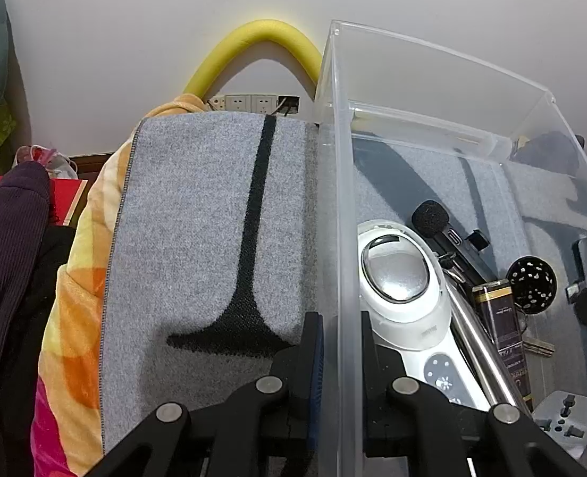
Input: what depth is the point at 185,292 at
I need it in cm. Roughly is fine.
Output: About 15cm.
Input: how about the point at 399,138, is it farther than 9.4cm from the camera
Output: Yes.
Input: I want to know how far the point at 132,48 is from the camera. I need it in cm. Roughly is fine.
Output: About 79cm.
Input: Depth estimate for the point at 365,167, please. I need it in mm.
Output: About 199mm.
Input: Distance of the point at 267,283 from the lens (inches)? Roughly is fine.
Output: About 6in.
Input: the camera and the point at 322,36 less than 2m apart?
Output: Yes.
